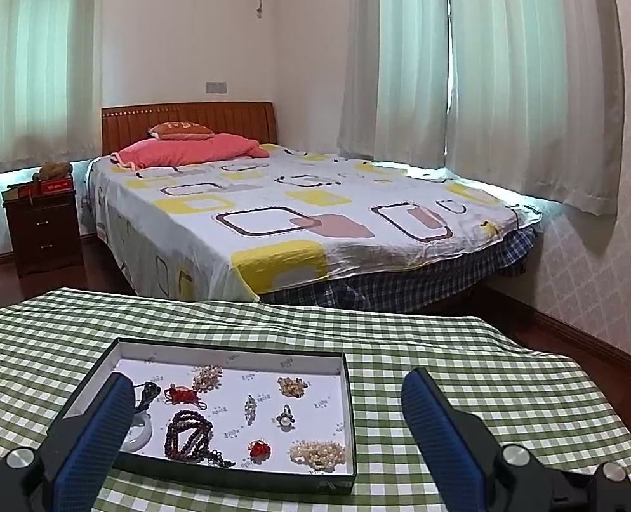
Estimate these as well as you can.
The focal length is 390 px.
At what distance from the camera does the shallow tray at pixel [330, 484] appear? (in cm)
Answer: 32.4 centimeters
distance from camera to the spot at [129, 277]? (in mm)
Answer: 1466 millimeters
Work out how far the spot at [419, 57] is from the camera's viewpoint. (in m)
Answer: 1.779 meters
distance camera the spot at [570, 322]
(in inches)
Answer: 59.0 inches
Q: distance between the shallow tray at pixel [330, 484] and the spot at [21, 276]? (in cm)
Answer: 234.8 centimeters
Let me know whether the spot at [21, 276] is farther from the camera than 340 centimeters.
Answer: no
